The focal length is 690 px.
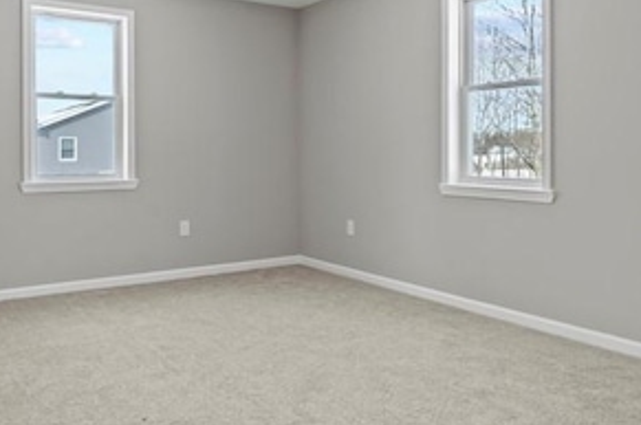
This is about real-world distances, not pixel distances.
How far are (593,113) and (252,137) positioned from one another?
3.00m

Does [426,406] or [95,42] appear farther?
[95,42]

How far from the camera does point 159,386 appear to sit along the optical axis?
3.11 m

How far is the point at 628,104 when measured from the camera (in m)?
3.58

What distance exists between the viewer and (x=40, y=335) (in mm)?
3887

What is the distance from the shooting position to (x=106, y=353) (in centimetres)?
358

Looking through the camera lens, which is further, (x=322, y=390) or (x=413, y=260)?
(x=413, y=260)

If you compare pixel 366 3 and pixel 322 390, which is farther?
pixel 366 3

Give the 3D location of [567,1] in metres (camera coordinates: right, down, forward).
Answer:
(1.37, -1.19, 3.81)

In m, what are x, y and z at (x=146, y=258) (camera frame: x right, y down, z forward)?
(-1.37, 0.35, 5.42)

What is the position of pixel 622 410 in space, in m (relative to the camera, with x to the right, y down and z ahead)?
(1.20, 0.78, 2.90)

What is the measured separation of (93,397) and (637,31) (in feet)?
10.2

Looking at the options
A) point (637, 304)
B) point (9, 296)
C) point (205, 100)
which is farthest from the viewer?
point (205, 100)

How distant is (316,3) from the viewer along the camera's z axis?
583 cm

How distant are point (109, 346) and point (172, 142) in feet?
7.26

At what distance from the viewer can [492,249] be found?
14.5ft

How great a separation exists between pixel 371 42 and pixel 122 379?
3.21 m

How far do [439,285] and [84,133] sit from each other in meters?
2.83

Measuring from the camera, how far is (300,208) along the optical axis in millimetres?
6228

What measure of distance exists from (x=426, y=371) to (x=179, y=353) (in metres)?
1.24

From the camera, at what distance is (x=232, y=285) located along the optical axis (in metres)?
5.31

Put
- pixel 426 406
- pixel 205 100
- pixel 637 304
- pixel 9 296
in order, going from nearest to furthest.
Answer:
pixel 426 406, pixel 637 304, pixel 9 296, pixel 205 100

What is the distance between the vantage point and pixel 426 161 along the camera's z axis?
4.87 meters
